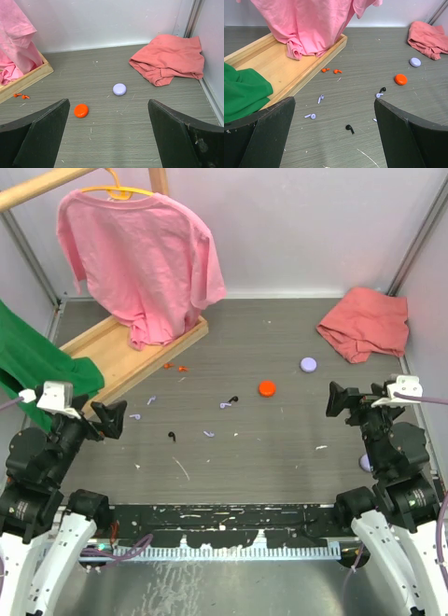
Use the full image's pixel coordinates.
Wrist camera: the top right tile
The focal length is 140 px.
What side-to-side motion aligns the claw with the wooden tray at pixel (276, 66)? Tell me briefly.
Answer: About 21.5 cm left, I think.
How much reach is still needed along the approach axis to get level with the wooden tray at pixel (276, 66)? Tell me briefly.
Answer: Looks like 28.3 cm.
